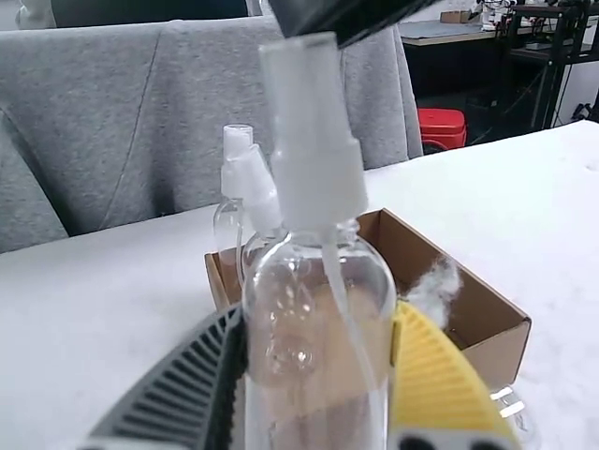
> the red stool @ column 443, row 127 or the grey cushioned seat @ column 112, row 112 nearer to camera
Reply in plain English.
The grey cushioned seat is closest.
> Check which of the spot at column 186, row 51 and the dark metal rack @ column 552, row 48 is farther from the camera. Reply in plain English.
Probably the dark metal rack @ column 552, row 48.
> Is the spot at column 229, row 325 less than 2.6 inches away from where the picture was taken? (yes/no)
No
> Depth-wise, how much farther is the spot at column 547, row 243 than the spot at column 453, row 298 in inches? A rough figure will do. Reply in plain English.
About 4 inches further away.
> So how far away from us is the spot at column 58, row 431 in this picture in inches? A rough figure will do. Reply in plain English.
Roughly 10 inches.
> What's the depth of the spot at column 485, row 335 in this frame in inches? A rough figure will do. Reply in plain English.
It's 10 inches away.
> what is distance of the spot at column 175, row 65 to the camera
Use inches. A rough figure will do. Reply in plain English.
Somewhere near 16 inches.
